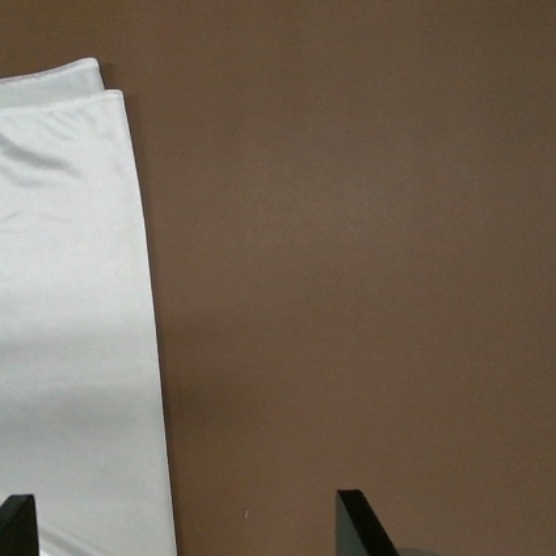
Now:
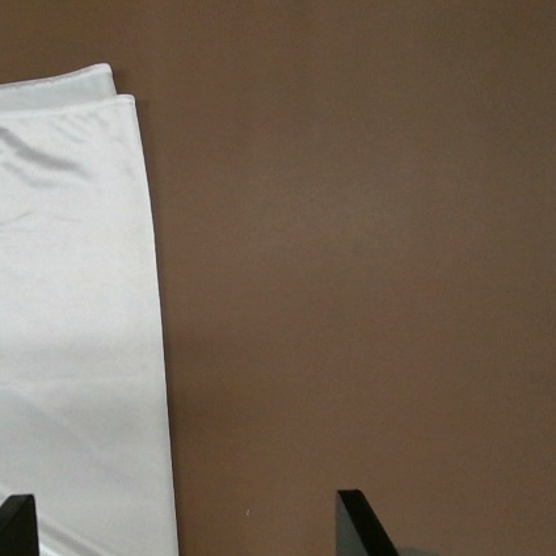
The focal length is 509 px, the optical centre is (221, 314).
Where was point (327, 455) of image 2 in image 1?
[326, 455]
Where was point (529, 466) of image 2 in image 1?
[532, 463]
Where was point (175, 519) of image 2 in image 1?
[172, 522]
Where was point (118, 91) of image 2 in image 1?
[106, 86]
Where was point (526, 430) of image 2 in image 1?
[529, 427]
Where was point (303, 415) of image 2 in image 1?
[301, 414]
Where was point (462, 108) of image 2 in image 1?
[460, 97]
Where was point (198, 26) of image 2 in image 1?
[187, 18]
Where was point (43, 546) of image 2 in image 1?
[41, 548]
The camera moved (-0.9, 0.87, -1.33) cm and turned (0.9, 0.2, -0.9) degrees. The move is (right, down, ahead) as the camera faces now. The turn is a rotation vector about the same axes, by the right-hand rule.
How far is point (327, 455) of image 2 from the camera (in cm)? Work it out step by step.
In image 1: (326, 455)
Lens distortion: small
Corrected for the turn = (326, 455) rotated by (-0.9, -0.2, 0.9) degrees = (322, 465)
Parallax in y = 465 - 455 = 10 px
Pixels from centre = 465 - 314 = 151 px
Depth = (focal length · move down - pixels from centre · move ahead) / parallax = (509 · 0.87 - 151 · (-1.33)) / 10 = (442.83 - (-200.83)) / 10 = 643.66 / 10 = 64.4 cm
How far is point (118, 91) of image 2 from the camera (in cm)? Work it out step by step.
In image 1: (106, 86)
Lens distortion: small
Corrected for the turn = (106, 86) rotated by (-0.9, -0.2, 0.9) degrees = (108, 94)
Parallax in x = 108 - 118 = -10 px
Pixels from centre = 108 - 221 = -113 px
Depth = (focal length · move right - pixels from centre · move ahead) / parallax = (509 · (-0.9) - (-113) · (-1.33)) / (-10) = (-458.1 - 150.29) / (-10) = -608.39 / (-10) = 60.8 cm
